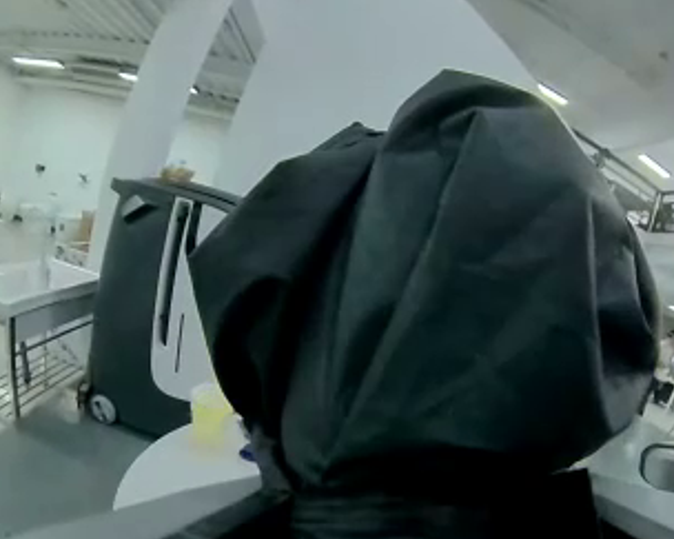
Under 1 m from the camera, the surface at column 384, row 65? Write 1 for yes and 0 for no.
0
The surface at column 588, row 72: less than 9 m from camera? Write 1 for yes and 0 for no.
1
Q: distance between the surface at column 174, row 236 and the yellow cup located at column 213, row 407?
Just about 0.90 m.
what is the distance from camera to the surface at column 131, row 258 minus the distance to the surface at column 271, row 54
Something like -1.22 m.
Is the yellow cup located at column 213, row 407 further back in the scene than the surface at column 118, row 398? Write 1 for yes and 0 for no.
0
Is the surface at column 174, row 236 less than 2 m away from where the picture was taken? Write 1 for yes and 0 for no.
1
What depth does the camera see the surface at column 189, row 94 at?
I'd say 1.78 m.
